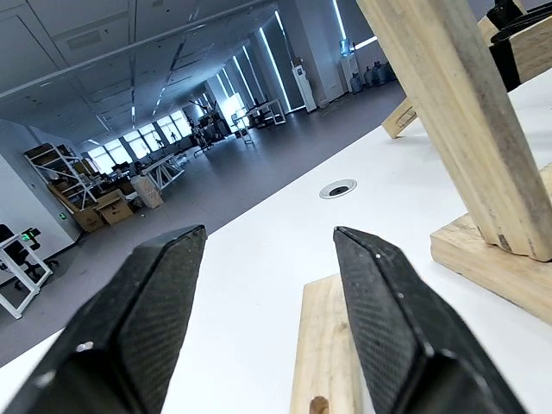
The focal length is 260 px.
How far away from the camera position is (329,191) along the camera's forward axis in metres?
0.429

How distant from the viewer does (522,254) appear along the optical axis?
0.145 meters

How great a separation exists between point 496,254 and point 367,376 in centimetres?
13.9

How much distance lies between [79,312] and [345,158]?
20.54 inches

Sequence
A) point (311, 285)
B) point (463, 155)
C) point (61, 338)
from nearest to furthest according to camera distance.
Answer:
1. point (61, 338)
2. point (463, 155)
3. point (311, 285)

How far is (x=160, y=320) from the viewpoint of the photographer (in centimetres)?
6.8

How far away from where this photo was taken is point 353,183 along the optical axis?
0.416m

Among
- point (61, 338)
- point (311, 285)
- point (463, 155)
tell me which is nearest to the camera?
point (61, 338)

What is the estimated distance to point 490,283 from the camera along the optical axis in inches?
6.40

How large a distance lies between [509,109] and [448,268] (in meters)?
0.118

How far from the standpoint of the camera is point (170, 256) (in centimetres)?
7.3

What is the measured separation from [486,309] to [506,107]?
123 millimetres

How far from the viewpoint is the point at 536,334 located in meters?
0.145

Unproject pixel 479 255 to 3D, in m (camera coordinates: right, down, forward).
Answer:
(0.126, 0.022, 0.161)

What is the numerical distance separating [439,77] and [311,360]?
16.2cm

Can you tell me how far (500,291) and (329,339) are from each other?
0.354ft

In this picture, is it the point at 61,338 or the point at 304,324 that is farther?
the point at 304,324

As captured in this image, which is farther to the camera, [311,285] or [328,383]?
[311,285]

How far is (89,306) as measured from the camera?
0.062 m

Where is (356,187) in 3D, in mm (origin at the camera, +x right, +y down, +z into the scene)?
(124, -50, 398)

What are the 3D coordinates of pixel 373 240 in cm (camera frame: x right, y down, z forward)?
(2.9, 0.6, 7.8)

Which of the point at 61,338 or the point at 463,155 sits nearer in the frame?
the point at 61,338

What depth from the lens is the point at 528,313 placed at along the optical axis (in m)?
0.153
